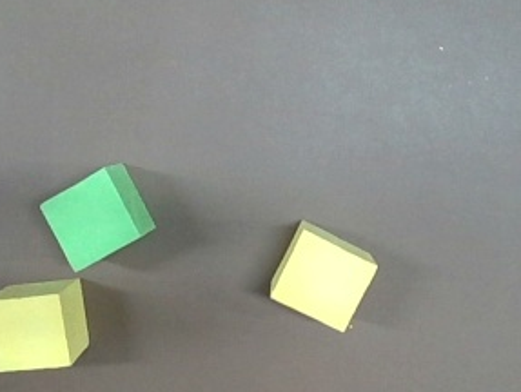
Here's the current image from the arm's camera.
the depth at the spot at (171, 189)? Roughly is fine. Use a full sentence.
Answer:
The camera is separated from the spot at (171, 189) by 0.58 m.
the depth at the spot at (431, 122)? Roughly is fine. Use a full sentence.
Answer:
The camera is separated from the spot at (431, 122) by 0.57 m.
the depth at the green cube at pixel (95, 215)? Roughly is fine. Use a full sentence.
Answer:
The camera is separated from the green cube at pixel (95, 215) by 0.53 m.
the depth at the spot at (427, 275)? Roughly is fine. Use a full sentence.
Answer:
The camera is separated from the spot at (427, 275) by 0.58 m.
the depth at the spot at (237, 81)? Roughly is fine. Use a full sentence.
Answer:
The camera is separated from the spot at (237, 81) by 0.57 m.
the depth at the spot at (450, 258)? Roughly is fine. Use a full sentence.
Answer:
The camera is separated from the spot at (450, 258) by 0.58 m.
